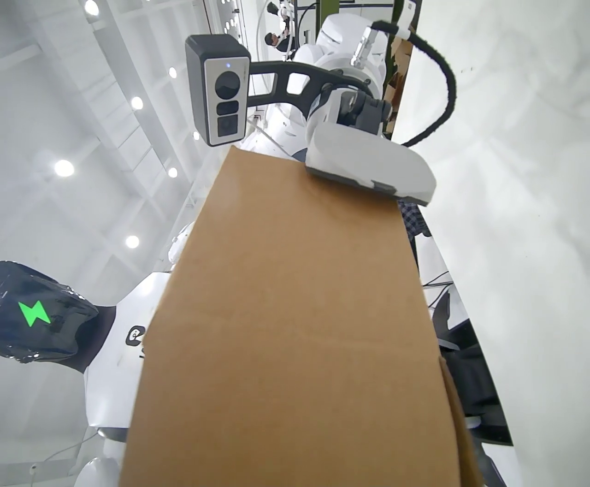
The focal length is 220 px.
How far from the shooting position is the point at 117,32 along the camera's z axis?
10.676 ft

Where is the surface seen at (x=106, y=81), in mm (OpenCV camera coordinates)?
(-3017, -2516, 3327)

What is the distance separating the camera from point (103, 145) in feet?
11.49

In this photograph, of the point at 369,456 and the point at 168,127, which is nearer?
the point at 369,456

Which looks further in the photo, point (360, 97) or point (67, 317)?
point (67, 317)

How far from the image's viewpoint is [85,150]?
128.30 inches

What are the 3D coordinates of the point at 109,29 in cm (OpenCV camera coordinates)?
(-294.3, -336.8, 317.6)

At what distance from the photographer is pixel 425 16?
0.34 metres

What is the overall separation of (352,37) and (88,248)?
4510 millimetres

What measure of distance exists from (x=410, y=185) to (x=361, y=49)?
0.15 metres

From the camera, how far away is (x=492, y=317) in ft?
0.87

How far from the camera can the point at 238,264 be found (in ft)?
0.23

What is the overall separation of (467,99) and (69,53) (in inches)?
193.53

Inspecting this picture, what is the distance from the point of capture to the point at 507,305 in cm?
24.3

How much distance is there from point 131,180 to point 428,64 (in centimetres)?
476.7

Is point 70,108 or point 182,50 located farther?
point 182,50

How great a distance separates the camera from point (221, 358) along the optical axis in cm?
5.6

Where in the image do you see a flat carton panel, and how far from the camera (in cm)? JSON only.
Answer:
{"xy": [285, 345], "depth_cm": 6.0}
